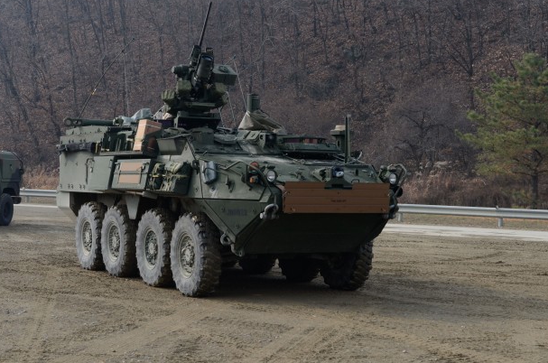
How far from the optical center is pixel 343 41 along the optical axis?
4368 centimetres

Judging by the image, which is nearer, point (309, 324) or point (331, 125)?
point (309, 324)

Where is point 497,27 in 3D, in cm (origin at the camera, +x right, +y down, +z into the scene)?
(1017, -699, 4161)

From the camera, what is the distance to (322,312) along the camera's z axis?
999cm

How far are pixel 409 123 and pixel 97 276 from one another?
23.6m

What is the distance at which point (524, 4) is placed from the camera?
139 ft

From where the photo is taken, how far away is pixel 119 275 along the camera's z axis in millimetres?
13149

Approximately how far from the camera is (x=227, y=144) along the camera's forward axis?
38.5 feet

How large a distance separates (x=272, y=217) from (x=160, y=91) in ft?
114

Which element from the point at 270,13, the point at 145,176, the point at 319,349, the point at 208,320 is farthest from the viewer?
the point at 270,13

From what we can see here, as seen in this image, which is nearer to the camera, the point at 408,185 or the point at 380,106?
the point at 408,185

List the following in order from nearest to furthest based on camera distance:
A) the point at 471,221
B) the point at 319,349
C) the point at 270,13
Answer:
1. the point at 319,349
2. the point at 471,221
3. the point at 270,13

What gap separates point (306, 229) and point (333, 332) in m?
2.11

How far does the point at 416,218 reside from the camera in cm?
2609

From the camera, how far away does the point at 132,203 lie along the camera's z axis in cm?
1282

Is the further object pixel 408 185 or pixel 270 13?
pixel 270 13

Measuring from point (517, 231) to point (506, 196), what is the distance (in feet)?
24.9

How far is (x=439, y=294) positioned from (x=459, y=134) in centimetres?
1750

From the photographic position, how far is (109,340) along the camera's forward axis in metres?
8.32

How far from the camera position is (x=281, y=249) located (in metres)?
10.9

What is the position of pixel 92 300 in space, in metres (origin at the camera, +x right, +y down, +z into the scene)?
(-2.15, 1.41, 10.88)

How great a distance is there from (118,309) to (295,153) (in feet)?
10.2

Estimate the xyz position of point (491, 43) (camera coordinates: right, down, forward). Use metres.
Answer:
(9.67, -6.12, 40.71)
